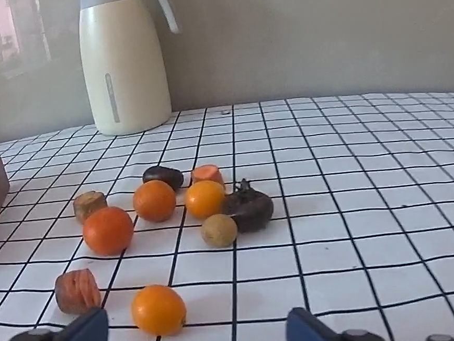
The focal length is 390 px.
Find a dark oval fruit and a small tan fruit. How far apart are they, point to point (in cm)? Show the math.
Dark oval fruit: pixel (171, 176), depth ≈ 38.6 cm
Small tan fruit: pixel (218, 231), depth ≈ 29.7 cm
Difference in the image plane ≈ 6.7 cm
Depth difference = 38.6 - 29.7 = 8.9 cm
Distance = sqrt(difference in the image plane^2 + depth difference^2) = sqrt(6.7^2 + 8.9^2) = 11.1 cm
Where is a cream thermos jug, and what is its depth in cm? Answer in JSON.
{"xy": [122, 61], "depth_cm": 54.0}
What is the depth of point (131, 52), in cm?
53.8
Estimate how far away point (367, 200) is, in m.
0.334
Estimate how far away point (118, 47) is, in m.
0.531
